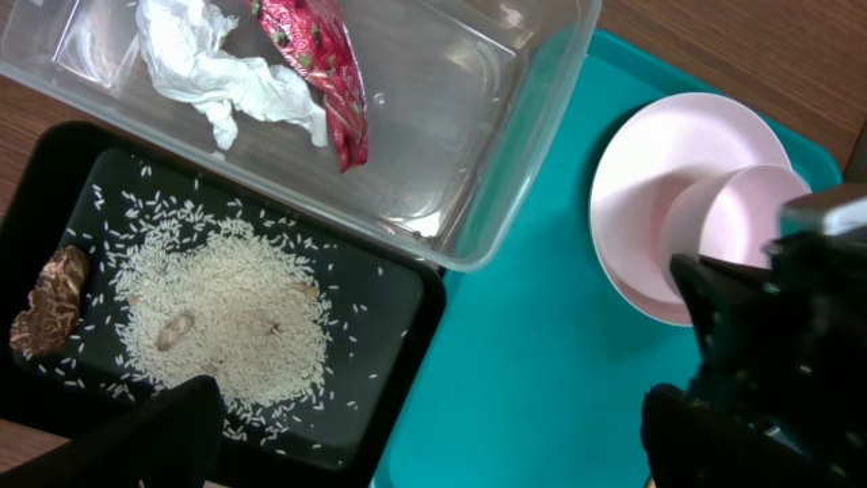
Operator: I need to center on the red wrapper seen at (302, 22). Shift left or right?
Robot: left
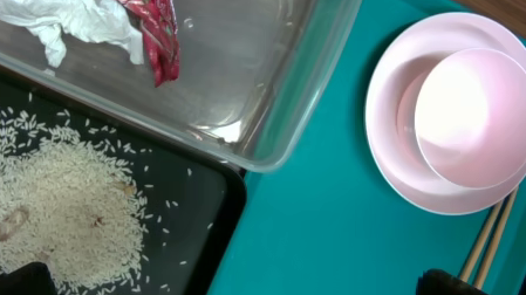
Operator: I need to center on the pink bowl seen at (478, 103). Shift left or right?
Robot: right
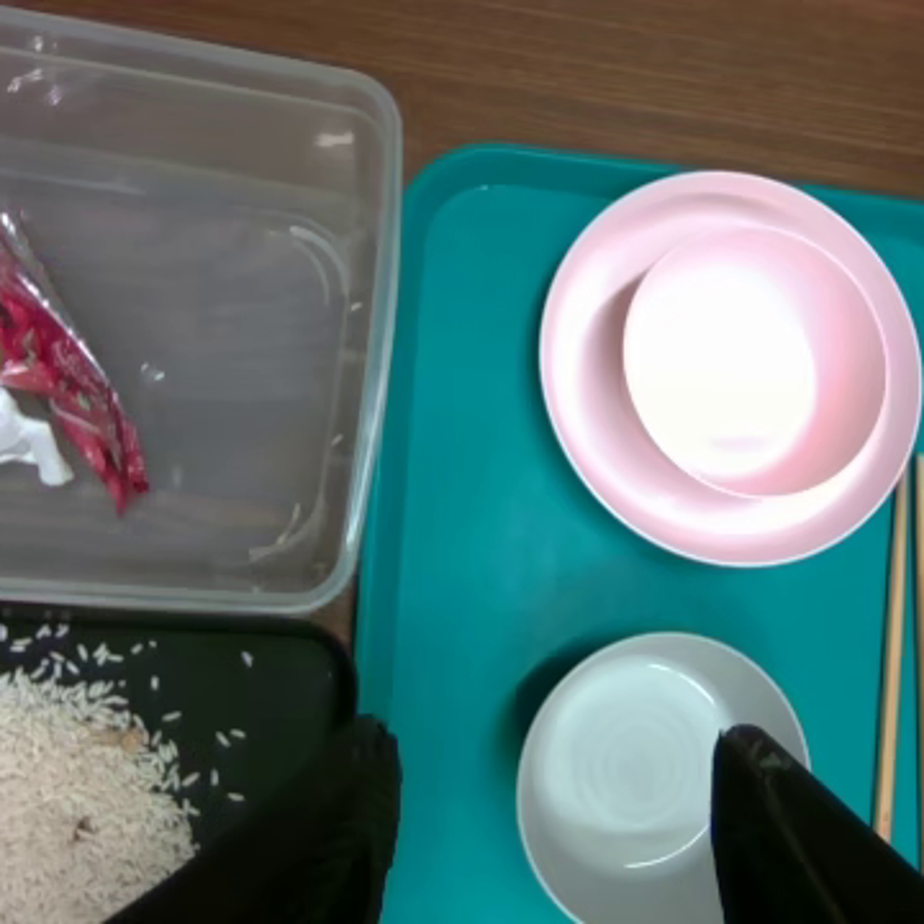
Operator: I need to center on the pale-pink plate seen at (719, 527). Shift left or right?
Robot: right
